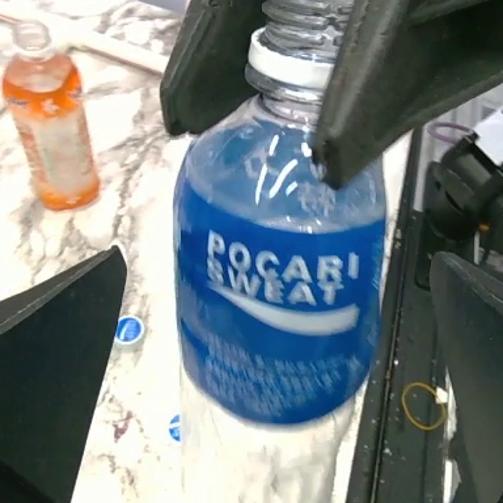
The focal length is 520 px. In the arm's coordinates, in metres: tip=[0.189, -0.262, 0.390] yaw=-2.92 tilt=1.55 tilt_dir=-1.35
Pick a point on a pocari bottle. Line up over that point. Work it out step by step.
Pocari bottle: at (279, 252)
Where the gripper would land: (277, 263)
Error right in the picture ~ -0.004 m
Error up in the picture ~ -0.020 m (as if seen from straight overhead; perspective puts the point's pixel above the landing spot)
Picture right, in the arm's axes = (cos(yaw), sin(yaw)) = (cos(-2.92), sin(-2.92)) = (-0.976, -0.220)
Picture up, in the arm's axes = (-sin(yaw), cos(yaw)) = (0.220, -0.976)
Move = error right * picture right + error up * picture up = -0.004 * (-0.976, -0.220) + (-0.020) * (0.220, -0.976) = (0.000, 0.020) m
Goal = tip + move = (0.189, -0.262) + (0.000, 0.020) = (0.189, -0.242) m
Distance to move = sqrt(0.000**2 + 0.020**2) = 0.02000 m
Lined up to begin with (within 0.02 m)? 0.02000 >= 0.02, so no
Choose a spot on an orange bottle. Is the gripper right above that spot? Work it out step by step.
Orange bottle: at (41, 81)
Where the gripper would land: (277, 263)
Error right in the picture ~ -0.183 m
Error up in the picture ~ 0.270 m
Picture right, in the arm's axes = (cos(yaw), sin(yaw)) = (cos(-2.92), sin(-2.92)) = (-0.976, -0.220)
Picture up, in the arm's axes = (-sin(yaw), cos(yaw)) = (0.220, -0.976)
Move = error right * picture right + error up * picture up = -0.183 * (-0.976, -0.220) + 0.270 * (0.220, -0.976) = (0.238, -0.223) m
Goal = tip + move = (0.189, -0.262) + (0.238, -0.223) = (0.427, -0.485) m
Distance to move = sqrt(0.238**2 + (-0.223)**2) = 0.326 m
Lined up (within 0.02 m)? 0.326 >= 0.02, so no
